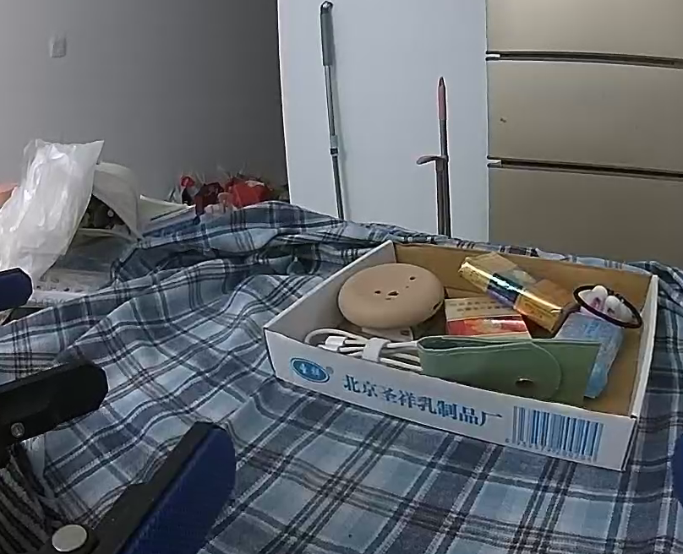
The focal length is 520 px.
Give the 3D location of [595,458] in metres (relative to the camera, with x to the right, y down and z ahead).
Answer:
(0.133, 0.100, 0.244)

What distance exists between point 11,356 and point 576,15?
113.3 centimetres

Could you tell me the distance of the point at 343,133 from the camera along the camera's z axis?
75.29 inches

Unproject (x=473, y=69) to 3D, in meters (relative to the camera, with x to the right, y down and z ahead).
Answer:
(0.415, -0.690, 1.582)

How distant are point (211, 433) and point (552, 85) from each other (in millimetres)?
1126

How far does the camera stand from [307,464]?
0.930 ft

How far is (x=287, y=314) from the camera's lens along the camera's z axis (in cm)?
37.2

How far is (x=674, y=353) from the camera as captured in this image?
335mm

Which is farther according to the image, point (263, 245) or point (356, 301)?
point (263, 245)

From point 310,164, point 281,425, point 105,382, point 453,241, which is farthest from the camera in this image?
point 310,164

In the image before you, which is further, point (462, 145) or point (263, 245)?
point (462, 145)

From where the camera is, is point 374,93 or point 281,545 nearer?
point 281,545

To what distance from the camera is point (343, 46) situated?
5.829 ft

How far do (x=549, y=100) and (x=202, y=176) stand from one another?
274.6 centimetres

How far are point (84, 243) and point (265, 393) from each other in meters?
0.37

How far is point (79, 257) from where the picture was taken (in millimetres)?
558

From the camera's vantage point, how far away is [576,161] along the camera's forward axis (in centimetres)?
105.3

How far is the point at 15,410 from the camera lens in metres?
0.14

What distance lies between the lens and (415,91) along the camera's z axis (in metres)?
1.71

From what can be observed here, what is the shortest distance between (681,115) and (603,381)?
90.7 centimetres

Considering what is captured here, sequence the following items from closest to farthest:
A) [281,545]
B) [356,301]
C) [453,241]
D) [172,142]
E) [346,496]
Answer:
[281,545], [346,496], [356,301], [453,241], [172,142]

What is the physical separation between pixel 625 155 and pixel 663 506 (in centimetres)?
98.5

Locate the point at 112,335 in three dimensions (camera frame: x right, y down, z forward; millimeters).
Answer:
(-202, 49, 420)
